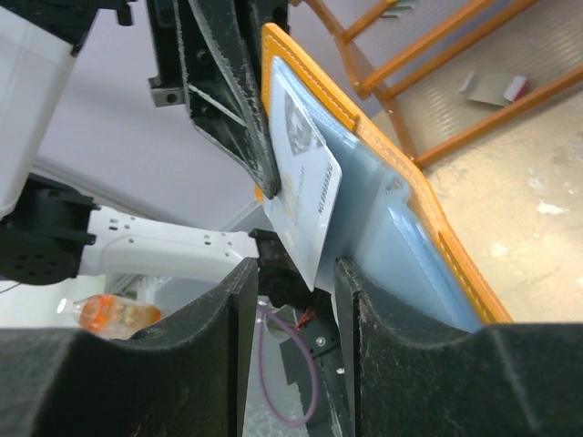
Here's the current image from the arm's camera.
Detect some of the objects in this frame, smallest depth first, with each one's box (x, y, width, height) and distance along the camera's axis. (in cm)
1. orange wooden rack: [291, 0, 292, 168], 44.8 cm
2. small white box: [459, 71, 69, 36], 48.3 cm
3. clear plastic bottle: [57, 294, 104, 45], 75.0 cm

